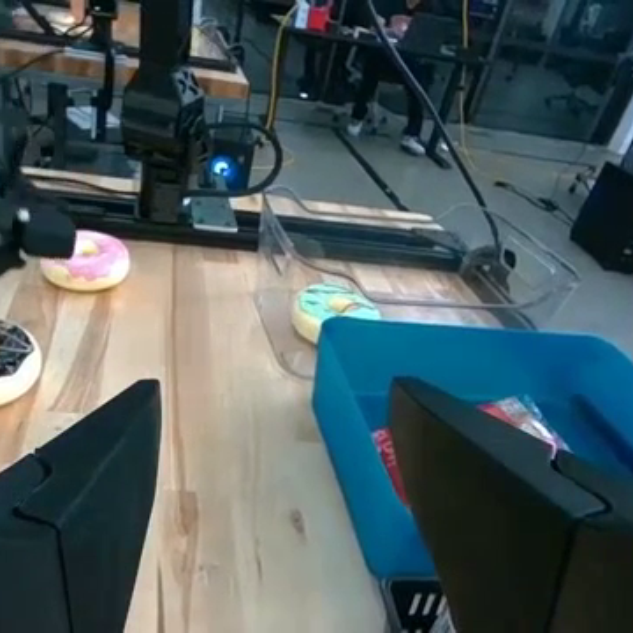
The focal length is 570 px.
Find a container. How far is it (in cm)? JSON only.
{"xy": [544, 280], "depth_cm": 50.9}
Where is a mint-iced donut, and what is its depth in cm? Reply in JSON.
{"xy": [326, 301], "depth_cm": 50.7}
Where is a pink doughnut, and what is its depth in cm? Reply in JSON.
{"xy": [87, 273], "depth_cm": 51.7}
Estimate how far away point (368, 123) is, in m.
4.628
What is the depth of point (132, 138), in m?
0.575
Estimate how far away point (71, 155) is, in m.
2.838
